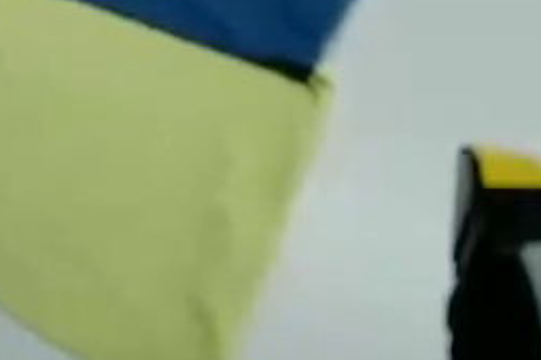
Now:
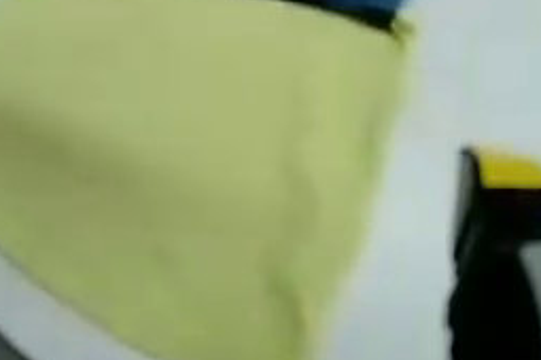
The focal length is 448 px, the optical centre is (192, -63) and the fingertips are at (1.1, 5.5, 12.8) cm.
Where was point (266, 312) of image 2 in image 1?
[183, 327]
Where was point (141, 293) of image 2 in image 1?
[74, 305]
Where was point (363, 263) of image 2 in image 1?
[271, 291]
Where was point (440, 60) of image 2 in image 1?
[355, 111]
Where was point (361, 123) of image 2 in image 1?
[275, 169]
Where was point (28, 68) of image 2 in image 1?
out of view
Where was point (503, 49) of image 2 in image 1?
[415, 104]
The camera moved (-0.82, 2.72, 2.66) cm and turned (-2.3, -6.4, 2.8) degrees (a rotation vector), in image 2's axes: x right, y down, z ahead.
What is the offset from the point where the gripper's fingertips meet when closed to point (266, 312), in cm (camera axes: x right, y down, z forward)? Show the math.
Same point in image 1: (183, 327)
Lens distortion: too large to triangulate
Depth ≈ 14.4 cm
Right of the camera ≈ 3.3 cm
Down from the camera ≈ 16.6 cm
From the fingertips = (right, down, depth) − fingertips = (3.3, 16.6, 14.4) − (1.1, 5.5, 12.8) = (2.2, 11.1, 1.6) cm
Between the fingers? no
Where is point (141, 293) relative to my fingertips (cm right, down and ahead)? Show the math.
Same point in image 1: (74, 305)
Lens distortion: too large to triangulate
Depth ≈ 16.2 cm
Right of the camera ≈ -2.4 cm
Down from the camera ≈ 16.9 cm
From the fingertips = (right, down, depth) − fingertips = (-2.4, 16.9, 16.2) − (1.1, 5.5, 12.8) = (-3.5, 11.4, 3.4) cm
Between the fingers? no
